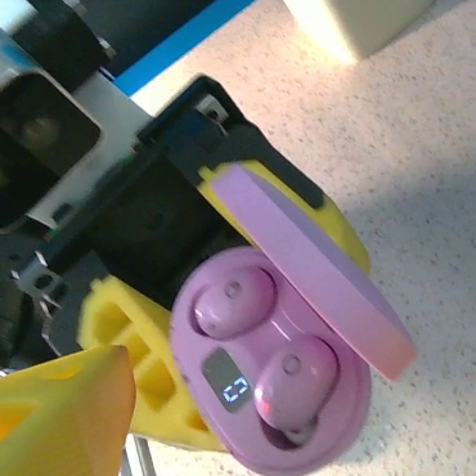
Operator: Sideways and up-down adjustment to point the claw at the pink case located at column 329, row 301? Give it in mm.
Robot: right by 4 mm, then up by 15 mm
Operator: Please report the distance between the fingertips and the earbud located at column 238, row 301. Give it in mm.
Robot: 35 mm
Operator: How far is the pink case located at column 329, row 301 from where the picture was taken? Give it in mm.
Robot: 88 mm
